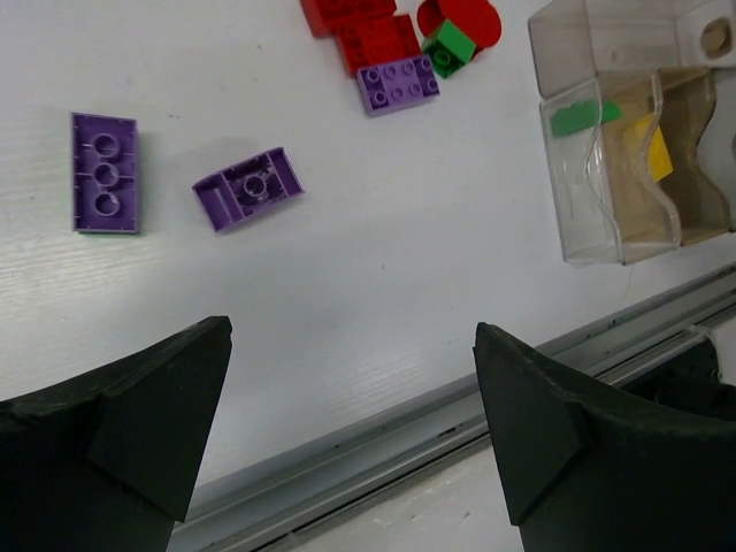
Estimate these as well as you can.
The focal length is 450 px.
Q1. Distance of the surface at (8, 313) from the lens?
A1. Approx. 25.2 cm

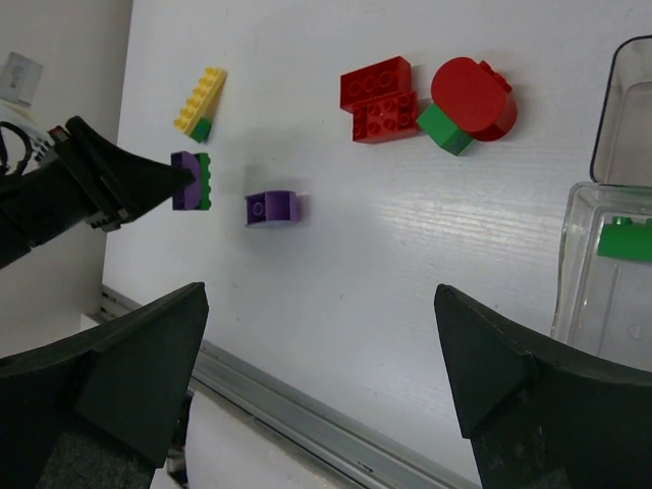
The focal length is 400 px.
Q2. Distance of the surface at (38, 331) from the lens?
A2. Approx. 72.3 cm

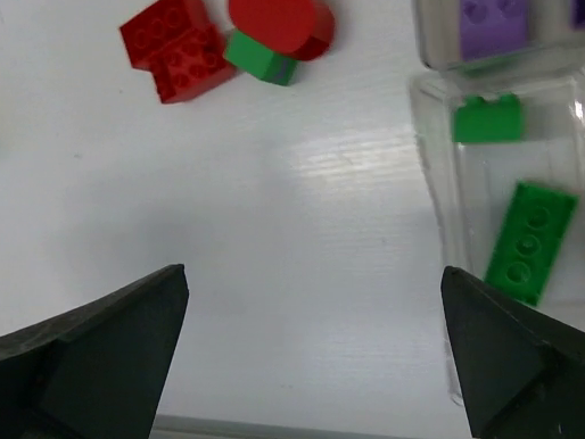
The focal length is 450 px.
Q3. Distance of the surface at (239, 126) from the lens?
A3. Approx. 32.3 cm

